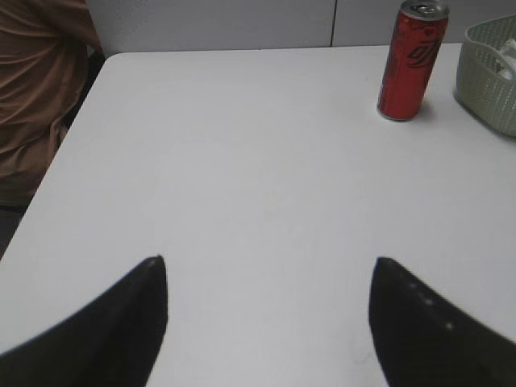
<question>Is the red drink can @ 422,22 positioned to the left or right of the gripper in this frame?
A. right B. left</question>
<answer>A. right</answer>
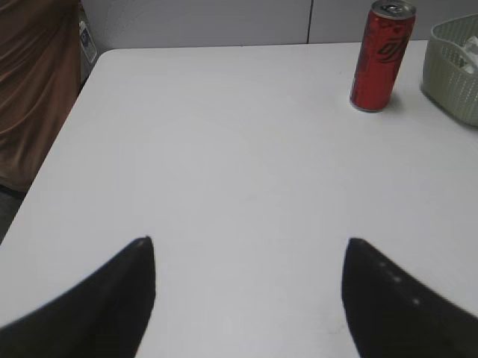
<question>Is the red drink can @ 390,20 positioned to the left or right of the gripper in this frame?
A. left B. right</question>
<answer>B. right</answer>
